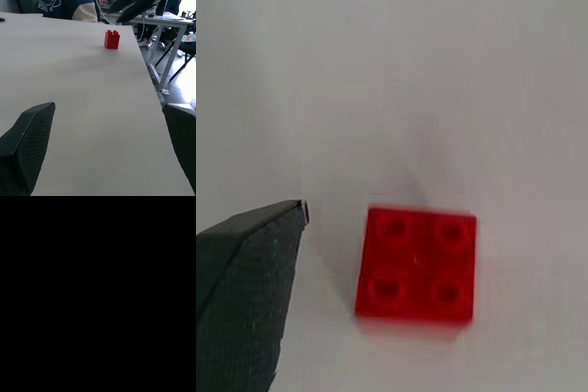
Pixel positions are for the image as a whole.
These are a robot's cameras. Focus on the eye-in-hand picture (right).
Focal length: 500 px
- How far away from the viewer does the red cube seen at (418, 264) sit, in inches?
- Approximately 5.2 in.
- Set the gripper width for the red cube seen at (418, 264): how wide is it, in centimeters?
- About 3.1 cm.
